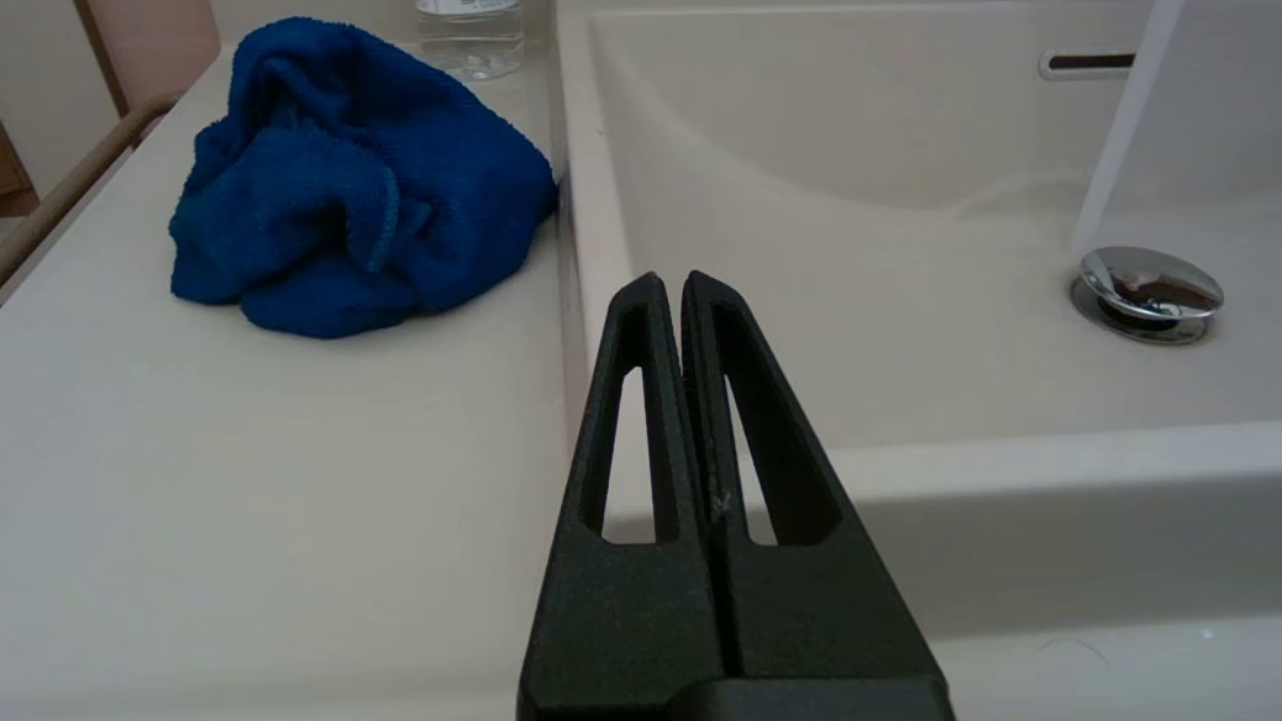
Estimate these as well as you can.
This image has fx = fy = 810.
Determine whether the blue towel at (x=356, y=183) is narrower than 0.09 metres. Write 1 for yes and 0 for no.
0

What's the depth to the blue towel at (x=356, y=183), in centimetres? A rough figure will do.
Approximately 26 centimetres.

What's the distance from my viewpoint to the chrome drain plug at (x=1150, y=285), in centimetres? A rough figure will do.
Approximately 42 centimetres.

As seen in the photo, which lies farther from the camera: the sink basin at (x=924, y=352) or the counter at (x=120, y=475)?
The sink basin.

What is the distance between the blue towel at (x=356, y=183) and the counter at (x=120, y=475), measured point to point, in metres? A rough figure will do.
Approximately 0.12 metres.

